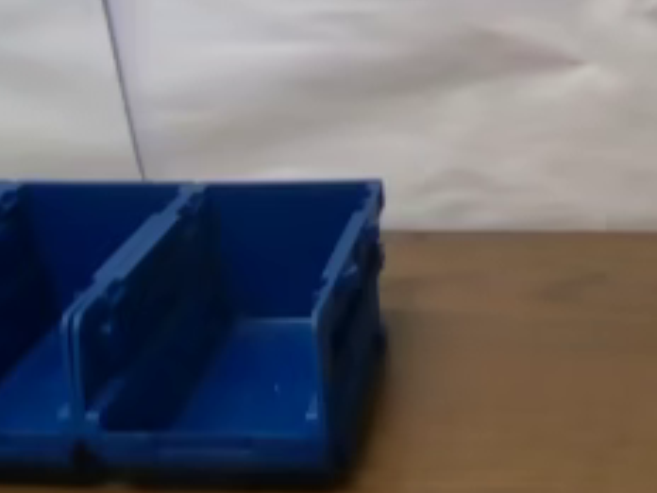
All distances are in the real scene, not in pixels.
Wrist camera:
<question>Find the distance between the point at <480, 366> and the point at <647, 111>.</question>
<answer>Somewhere around 20.2 centimeters.</answer>
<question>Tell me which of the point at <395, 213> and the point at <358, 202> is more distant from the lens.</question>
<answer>My answer is the point at <395, 213>.</answer>
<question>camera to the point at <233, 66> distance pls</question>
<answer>Close to 59.6 centimeters.</answer>
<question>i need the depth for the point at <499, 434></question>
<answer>Maybe 40.3 centimeters.</answer>
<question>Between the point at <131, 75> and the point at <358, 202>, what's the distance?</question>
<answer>Close to 21.1 centimeters.</answer>
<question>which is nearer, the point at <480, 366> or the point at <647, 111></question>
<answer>That would be the point at <480, 366>.</answer>
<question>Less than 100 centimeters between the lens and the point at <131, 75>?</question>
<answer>yes</answer>
